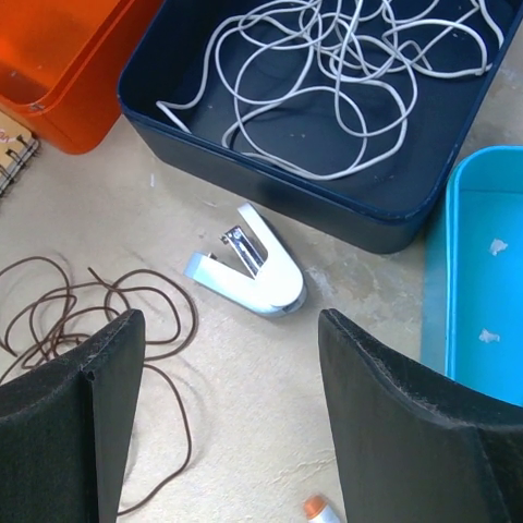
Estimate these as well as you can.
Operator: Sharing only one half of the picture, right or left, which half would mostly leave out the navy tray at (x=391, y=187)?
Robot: left
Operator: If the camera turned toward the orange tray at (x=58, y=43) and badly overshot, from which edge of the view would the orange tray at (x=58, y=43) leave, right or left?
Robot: right
